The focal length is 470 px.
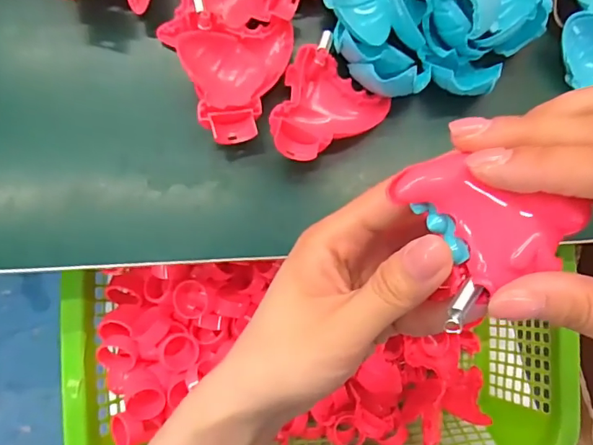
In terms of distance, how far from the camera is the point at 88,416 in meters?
0.318

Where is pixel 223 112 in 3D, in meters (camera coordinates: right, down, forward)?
(-0.035, -0.054, 0.251)

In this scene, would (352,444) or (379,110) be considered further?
(352,444)

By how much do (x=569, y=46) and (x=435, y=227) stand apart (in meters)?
0.191

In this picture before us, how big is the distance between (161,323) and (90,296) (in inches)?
2.07

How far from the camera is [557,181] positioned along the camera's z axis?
0.131 meters

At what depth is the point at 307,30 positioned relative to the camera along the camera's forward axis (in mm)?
303

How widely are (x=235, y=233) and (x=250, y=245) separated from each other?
0.037 feet

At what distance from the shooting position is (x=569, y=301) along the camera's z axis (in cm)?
13.4

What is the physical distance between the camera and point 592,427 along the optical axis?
0.484 meters

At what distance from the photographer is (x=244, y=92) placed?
26.5 cm

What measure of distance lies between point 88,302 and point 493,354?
12.47 inches

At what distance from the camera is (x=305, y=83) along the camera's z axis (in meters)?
0.276

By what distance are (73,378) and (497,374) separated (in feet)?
1.053

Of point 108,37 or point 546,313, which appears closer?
point 546,313

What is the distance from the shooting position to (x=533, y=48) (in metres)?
0.284

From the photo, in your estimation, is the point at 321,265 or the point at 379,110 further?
the point at 379,110

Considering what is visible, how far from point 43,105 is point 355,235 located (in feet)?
0.721

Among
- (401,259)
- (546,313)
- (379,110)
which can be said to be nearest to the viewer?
(546,313)

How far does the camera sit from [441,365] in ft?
1.233

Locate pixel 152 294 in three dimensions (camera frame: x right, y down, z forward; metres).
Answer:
(-0.096, 0.051, 0.331)

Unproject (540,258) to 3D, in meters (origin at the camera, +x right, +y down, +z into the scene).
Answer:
(0.079, 0.012, 0.144)

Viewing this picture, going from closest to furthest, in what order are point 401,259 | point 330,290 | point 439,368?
1. point 401,259
2. point 330,290
3. point 439,368
